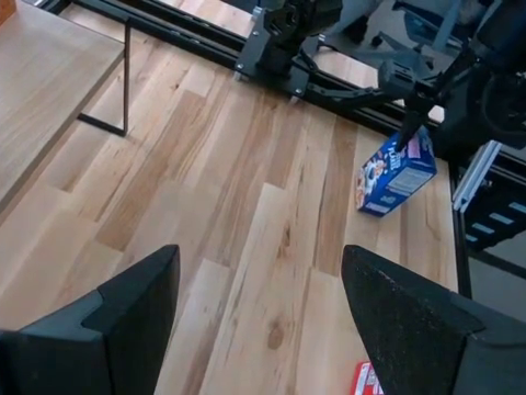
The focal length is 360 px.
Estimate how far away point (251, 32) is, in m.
0.644
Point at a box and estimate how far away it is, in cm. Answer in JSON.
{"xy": [396, 175], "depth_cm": 45.7}
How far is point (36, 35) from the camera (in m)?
0.345
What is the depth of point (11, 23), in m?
0.345
